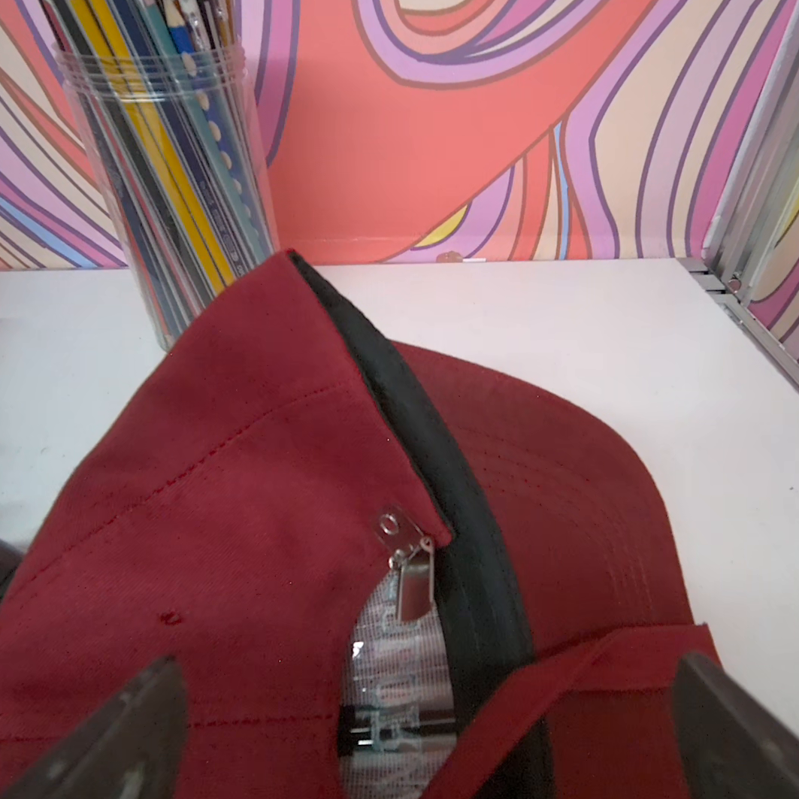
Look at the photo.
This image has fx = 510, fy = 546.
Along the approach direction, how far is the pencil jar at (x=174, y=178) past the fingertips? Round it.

8 inches

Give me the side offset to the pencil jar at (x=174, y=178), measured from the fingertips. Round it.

left: 5 inches

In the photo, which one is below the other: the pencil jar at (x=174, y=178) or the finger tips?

the finger tips

